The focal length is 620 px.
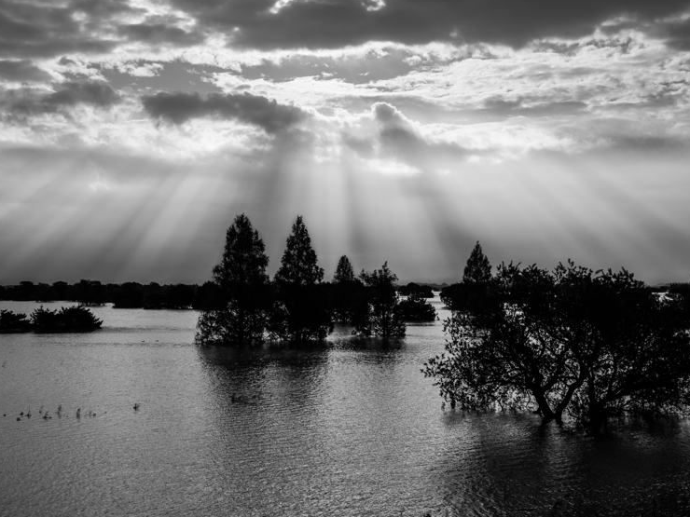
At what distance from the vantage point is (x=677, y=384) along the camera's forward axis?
89.0ft

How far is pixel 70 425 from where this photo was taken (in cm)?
2748

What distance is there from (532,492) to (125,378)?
30.2 meters

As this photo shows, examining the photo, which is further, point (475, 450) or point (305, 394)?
point (305, 394)

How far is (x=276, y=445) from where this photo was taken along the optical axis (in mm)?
24741

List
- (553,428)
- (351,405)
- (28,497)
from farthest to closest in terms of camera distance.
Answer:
(351,405) > (553,428) > (28,497)

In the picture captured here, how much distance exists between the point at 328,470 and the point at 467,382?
34.7 ft

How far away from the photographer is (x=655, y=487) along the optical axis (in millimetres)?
20368

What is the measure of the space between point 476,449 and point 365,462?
15.6ft

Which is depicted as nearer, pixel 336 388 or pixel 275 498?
pixel 275 498

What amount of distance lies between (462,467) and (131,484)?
37.4 ft

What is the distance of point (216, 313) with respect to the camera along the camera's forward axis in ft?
232

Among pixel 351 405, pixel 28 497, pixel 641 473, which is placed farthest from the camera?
pixel 351 405

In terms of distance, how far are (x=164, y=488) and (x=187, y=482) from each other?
858 millimetres

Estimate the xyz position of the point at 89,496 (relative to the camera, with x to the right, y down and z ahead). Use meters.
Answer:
(-7.88, 7.39, 18.60)

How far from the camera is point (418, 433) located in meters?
27.0

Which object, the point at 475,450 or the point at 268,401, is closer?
the point at 475,450

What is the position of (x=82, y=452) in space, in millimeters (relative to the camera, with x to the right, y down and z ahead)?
(-10148, 7513, 23256)

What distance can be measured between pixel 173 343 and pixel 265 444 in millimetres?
46427

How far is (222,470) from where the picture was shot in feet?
69.9

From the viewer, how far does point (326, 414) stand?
3085cm

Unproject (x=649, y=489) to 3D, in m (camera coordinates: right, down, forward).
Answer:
(9.64, 7.35, 20.21)

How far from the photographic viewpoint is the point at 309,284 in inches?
3005
